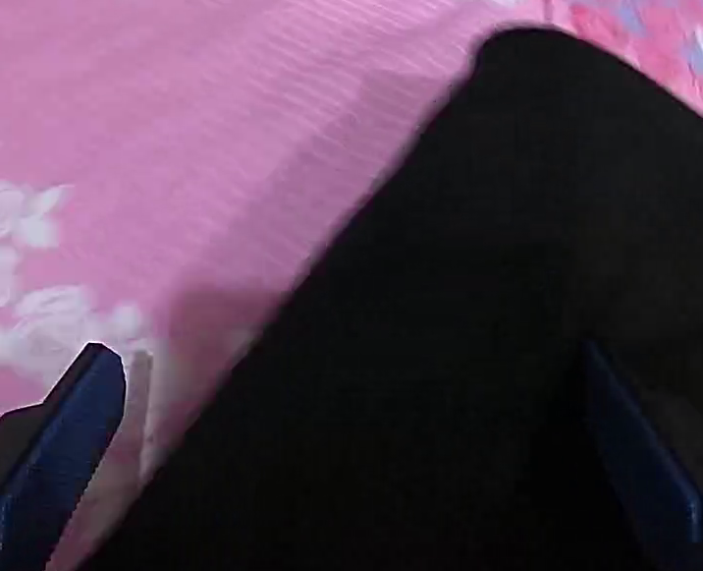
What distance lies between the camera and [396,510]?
0.107 m

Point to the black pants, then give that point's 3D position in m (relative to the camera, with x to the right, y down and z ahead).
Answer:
[500,343], at (0.031, 0.013, 0.123)

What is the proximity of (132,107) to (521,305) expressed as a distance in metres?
0.128

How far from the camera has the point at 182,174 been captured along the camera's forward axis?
6.40 inches

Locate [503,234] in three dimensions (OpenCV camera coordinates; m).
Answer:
(0.034, -0.011, 0.134)

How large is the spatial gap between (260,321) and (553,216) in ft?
0.242

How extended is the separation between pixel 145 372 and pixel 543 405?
0.088m

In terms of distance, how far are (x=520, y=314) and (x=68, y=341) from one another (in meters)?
0.105

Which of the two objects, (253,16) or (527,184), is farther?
(253,16)

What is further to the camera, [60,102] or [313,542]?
[60,102]

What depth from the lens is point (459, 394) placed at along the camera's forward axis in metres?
0.118

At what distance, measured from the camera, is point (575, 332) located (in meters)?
0.125

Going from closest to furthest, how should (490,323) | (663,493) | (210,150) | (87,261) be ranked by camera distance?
(663,493)
(490,323)
(87,261)
(210,150)

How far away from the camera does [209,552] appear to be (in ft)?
0.333

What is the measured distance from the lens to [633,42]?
0.725 ft

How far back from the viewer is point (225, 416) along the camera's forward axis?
11.5 cm

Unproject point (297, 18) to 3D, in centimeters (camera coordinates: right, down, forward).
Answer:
(-2.0, -9.6, 20.2)

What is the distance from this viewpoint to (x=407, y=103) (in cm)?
18.6

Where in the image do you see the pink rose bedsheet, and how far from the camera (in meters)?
[68, 87], 0.174 meters
